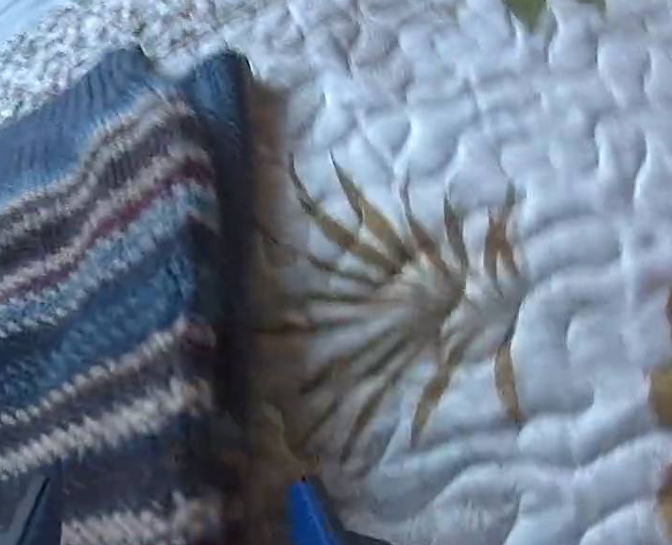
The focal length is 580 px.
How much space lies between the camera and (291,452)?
0.533ft

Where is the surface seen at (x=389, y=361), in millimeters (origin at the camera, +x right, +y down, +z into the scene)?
(16, 25, 167)

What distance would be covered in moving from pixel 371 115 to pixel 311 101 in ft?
0.092

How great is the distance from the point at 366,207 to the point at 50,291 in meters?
0.111

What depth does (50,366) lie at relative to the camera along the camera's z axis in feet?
0.534

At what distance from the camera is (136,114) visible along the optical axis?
0.681 ft

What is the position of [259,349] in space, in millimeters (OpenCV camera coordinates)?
(-24, 24, 182)

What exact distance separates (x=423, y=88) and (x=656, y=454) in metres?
0.147

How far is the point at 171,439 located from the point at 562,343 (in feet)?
0.354

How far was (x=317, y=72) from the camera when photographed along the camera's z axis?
0.233 meters

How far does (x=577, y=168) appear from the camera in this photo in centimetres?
17.7

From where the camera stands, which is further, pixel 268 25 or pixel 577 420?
pixel 268 25

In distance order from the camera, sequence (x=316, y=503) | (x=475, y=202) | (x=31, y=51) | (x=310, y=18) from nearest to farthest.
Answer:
1. (x=316, y=503)
2. (x=475, y=202)
3. (x=310, y=18)
4. (x=31, y=51)

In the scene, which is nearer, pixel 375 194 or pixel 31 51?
pixel 375 194

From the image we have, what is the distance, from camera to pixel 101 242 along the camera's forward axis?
18.1 centimetres

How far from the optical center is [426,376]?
0.161 m

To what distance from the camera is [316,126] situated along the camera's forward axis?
0.219 metres

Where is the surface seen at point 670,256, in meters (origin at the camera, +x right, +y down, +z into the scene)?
(0.101, -0.008, 0.153)

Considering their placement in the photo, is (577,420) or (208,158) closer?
(577,420)

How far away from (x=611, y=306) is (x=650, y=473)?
47 millimetres

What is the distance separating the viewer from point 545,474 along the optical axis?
13.8cm

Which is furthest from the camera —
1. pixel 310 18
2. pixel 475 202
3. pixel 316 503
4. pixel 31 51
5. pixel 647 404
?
pixel 31 51

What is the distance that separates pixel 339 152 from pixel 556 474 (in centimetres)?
13.0
